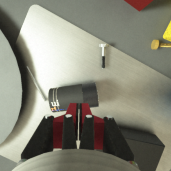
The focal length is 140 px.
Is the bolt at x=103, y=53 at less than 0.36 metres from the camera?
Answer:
yes
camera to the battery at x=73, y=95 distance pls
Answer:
0.170 metres or so.
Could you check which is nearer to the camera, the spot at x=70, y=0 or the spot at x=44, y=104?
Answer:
Going with the spot at x=70, y=0.
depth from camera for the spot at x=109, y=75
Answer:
Close to 0.196 metres.
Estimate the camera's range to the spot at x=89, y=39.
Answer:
Maybe 0.186 metres.
